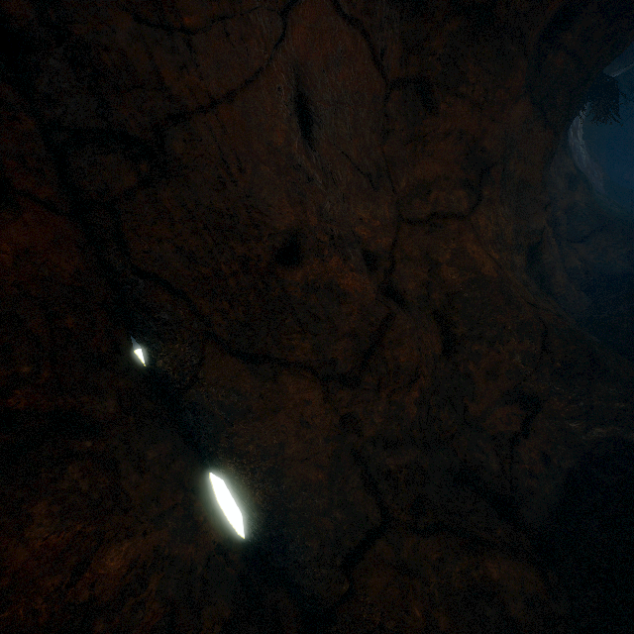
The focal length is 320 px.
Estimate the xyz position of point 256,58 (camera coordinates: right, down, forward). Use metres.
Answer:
(-0.38, -1.60, 1.96)

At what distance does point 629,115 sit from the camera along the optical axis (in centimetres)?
1453

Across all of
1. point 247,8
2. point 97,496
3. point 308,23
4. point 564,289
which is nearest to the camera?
point 97,496

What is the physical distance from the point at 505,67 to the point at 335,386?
3.90 meters

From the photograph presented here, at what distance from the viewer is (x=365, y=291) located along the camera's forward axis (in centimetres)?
271

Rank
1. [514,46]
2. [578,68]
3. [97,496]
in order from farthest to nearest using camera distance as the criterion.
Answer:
[578,68], [514,46], [97,496]

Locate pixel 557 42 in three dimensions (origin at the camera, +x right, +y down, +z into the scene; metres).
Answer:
(3.20, -3.66, 4.22)

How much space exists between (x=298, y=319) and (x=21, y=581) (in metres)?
1.76

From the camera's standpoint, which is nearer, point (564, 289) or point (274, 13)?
point (274, 13)

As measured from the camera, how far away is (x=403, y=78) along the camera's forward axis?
3143 mm

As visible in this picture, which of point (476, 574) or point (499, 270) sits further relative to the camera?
point (499, 270)

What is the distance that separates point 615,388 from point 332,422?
3.29 m

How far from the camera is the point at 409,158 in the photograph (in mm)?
3555

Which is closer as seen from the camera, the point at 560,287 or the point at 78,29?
the point at 78,29

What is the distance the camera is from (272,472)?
210cm

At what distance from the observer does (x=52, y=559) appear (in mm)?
1259

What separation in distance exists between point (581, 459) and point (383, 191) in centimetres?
349

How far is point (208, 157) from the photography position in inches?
76.4

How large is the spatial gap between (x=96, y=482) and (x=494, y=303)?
3866 mm

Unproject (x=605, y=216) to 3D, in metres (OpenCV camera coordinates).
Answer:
(7.45, -2.59, 8.18)

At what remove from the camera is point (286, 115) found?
2.25m

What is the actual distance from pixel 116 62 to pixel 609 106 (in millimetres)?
9650

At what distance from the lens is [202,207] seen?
1.94 metres
